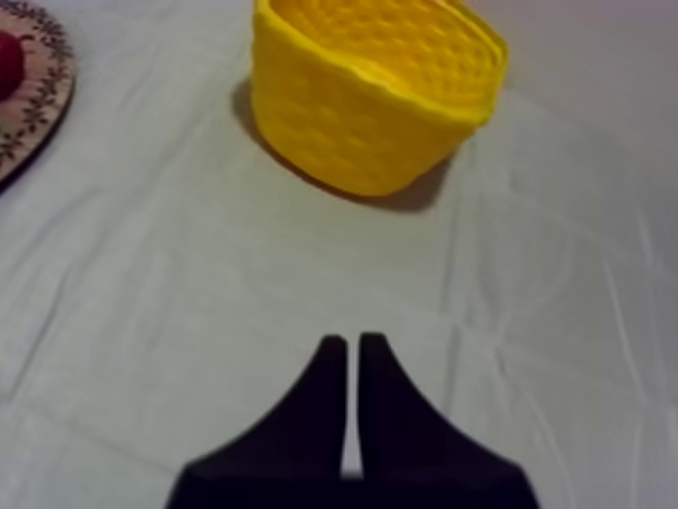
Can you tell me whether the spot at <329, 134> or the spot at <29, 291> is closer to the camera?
The spot at <29, 291>
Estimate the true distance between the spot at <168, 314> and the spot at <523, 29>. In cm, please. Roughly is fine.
Approx. 53 cm
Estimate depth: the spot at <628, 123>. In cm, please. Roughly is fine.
Approx. 62 cm
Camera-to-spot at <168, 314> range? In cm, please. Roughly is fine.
Approx. 29 cm
